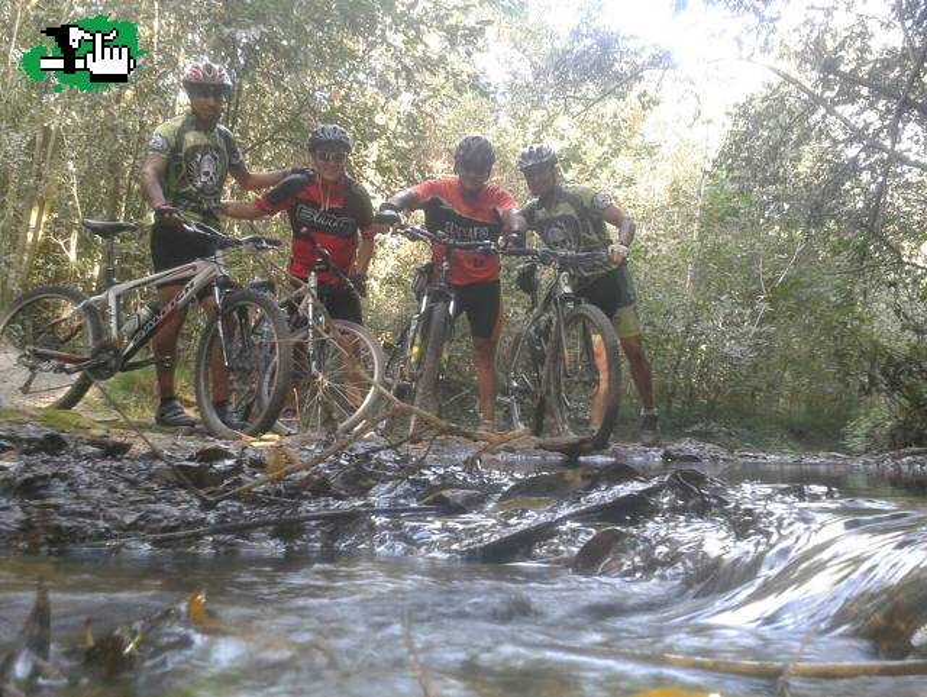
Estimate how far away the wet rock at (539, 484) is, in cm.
313.3
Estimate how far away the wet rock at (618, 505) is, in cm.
270.9
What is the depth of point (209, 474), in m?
3.13
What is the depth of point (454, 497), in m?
2.92
